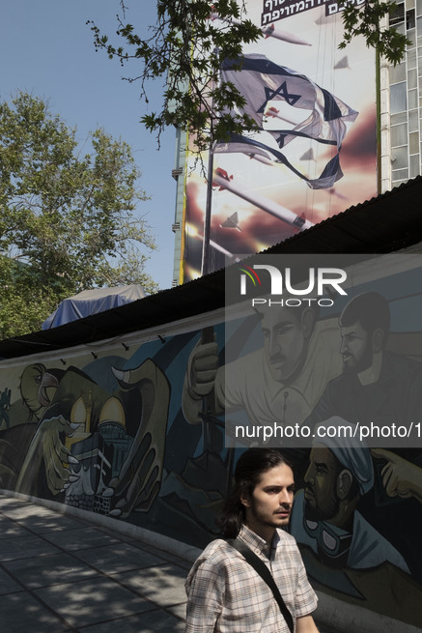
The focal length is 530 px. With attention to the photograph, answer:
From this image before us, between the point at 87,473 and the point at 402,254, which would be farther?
the point at 87,473

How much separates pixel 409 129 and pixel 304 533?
910 inches

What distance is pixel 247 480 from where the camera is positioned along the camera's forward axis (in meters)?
2.19

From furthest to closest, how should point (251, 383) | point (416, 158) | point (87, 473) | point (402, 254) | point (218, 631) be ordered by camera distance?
point (416, 158)
point (87, 473)
point (251, 383)
point (402, 254)
point (218, 631)

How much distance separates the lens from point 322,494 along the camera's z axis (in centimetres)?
564

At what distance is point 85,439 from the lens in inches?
440

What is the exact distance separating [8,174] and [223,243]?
450 inches

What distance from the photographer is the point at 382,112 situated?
2531 centimetres

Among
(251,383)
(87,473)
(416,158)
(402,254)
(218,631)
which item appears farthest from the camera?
(416,158)

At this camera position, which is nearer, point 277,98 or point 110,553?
point 110,553

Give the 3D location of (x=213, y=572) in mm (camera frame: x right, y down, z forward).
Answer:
(11, 989, 1984)

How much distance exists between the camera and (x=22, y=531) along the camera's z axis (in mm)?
9634

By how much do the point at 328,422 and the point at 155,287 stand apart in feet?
81.8

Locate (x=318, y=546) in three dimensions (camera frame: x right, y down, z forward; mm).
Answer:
(1170, 2508, 5585)

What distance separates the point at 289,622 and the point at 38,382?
12394mm

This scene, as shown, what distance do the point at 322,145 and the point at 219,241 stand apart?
22.3 feet

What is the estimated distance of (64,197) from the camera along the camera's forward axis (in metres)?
28.4

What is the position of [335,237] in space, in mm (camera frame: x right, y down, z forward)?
(1245, -785, 5295)

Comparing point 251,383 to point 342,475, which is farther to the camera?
point 251,383

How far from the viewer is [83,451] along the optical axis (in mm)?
11166

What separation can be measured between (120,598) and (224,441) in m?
2.40

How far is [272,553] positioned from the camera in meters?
2.15

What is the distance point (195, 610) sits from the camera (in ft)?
6.39
